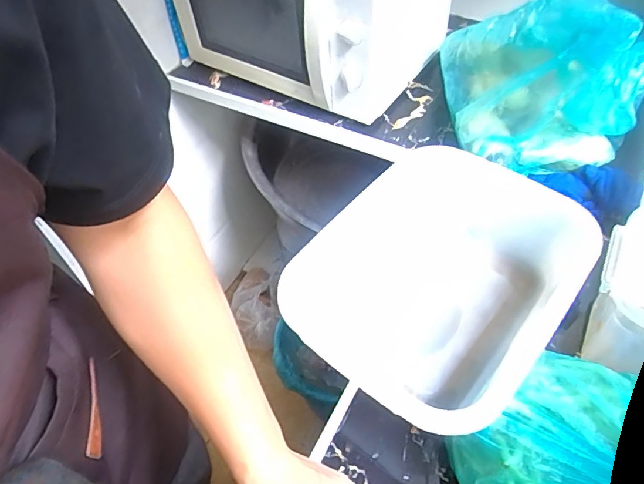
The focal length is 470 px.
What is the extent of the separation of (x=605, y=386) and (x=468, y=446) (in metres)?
0.128

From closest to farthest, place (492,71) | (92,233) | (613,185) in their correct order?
(92,233), (613,185), (492,71)

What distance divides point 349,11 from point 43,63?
0.498 metres

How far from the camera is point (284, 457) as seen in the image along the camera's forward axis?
37.9 centimetres

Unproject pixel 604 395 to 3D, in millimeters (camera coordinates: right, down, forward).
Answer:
(239, 129, 397)

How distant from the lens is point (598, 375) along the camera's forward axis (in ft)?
1.366

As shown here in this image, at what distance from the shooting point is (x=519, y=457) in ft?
1.164

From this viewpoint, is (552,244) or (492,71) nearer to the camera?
(552,244)

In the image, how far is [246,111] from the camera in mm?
851

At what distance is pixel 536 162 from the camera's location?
1.948ft

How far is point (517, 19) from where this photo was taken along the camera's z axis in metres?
0.533

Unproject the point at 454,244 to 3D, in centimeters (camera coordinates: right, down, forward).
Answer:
(16.5, 0.3, 58.4)

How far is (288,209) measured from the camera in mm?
870

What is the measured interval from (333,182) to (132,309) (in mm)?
820

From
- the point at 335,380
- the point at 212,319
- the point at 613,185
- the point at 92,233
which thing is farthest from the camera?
the point at 335,380

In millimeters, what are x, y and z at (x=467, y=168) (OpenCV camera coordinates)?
(170, -86, 548)

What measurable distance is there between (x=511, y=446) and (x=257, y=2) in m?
0.669

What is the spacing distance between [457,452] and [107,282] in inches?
12.79

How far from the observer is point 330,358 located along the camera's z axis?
49.2cm

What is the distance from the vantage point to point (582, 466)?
1.106 feet

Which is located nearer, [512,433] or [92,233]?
[92,233]

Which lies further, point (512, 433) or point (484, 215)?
point (484, 215)

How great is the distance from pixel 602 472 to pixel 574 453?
0.020 meters
